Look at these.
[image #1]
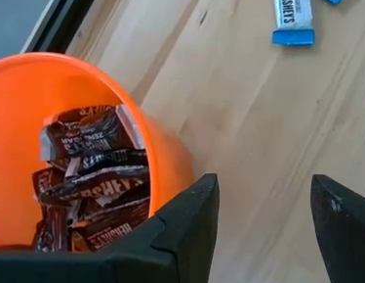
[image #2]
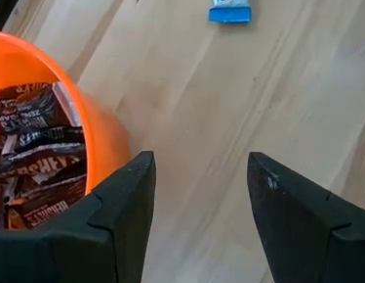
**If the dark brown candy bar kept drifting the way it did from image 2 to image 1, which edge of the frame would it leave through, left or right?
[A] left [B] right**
[B]

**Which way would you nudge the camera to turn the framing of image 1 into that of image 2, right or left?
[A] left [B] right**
[B]

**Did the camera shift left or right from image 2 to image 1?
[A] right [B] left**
[B]

